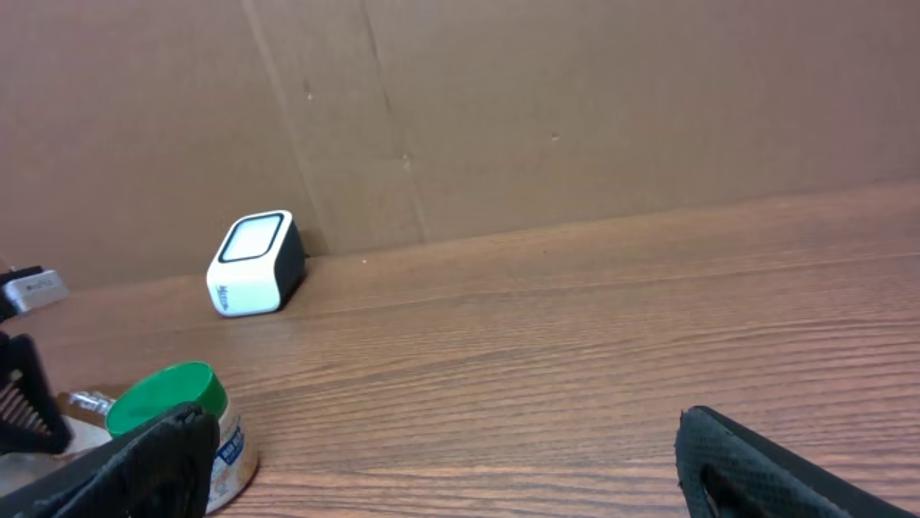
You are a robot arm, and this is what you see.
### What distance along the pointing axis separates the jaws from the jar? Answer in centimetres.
Approximately 17.5 centimetres.

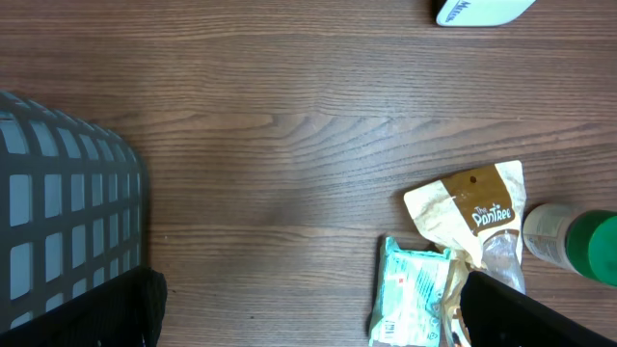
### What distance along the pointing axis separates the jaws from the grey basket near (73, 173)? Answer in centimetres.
Approximately 10.6 centimetres.

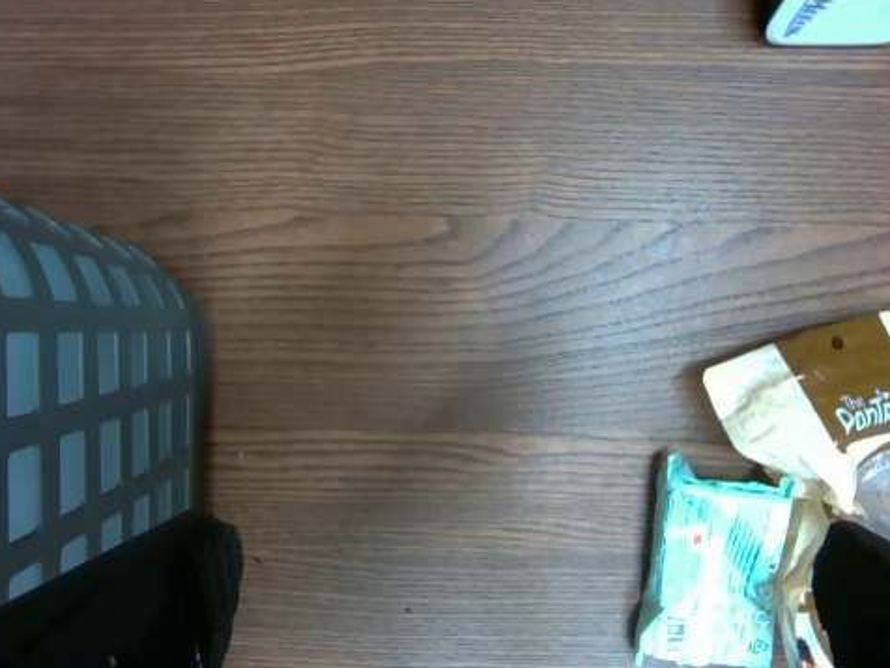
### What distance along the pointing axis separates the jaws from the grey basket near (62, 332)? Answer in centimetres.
Approximately 10.6 centimetres.

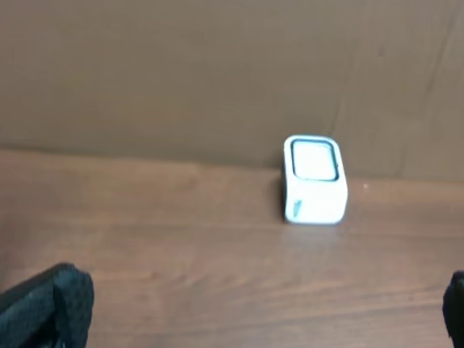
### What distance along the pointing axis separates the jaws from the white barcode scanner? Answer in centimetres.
Approximately 38.8 centimetres.

